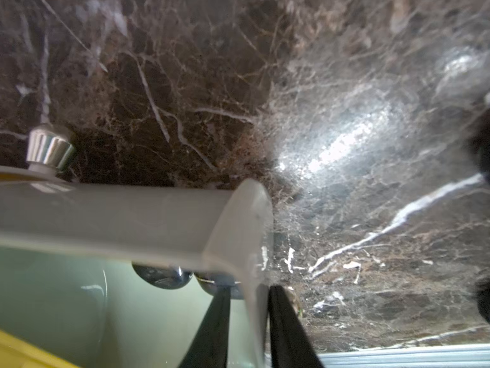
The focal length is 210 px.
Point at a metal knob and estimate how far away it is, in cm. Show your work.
Position in the image: (52, 149)
Endpoints: (46, 173), (55, 125)
Apparent span = √((55 − 46)² + (173 − 125)²) = 49 px
Physical span ≈ 3.3 cm
Distance = focal length × physical span / apparent span = 210 × 3.3 / 49 = 14.1 cm
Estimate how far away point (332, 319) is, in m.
0.250
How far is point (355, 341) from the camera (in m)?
0.275
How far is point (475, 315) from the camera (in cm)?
19.1
